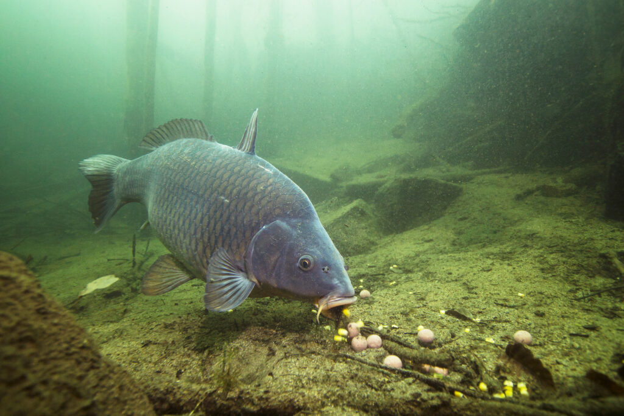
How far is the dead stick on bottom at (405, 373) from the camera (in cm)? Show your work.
Endpoints: (349, 354), (482, 399)
Real span ≈ 14.3 cm
Span in pixels = sqrt((482 - 349)^2 + (399 - 354)^2) = 140 px
Focal length ≈ 390 px
Depth = focal length * real span / span in pixels = 390 * 14.3 / 140 = 39.8 cm
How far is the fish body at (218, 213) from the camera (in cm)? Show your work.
Endpoints: (80, 163), (355, 299)
Real span ≈ 39.8 cm
Span in pixels = sqrt((355 - 80)^2 + (299 - 163)^2) = 307 px
Depth = focal length * real span / span in pixels = 390 * 39.8 / 307 = 50.6 cm
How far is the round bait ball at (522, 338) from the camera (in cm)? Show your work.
Endpoints: (513, 337), (532, 337)
Real span ≈ 2.2 cm
Span in pixels = 532 - 513 = 19 px
Depth = focal length * real span / span in pixels = 390 * 2.2 / 19 = 45.2 cm
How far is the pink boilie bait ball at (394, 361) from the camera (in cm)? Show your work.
Endpoints: (383, 359), (402, 364)
Real span ≈ 2.2 cm
Span in pixels = sqrt((402 - 383)^2 + (364 - 359)^2) = 20 px
Depth = focal length * real span / span in pixels = 390 * 2.2 / 20 = 42.9 cm
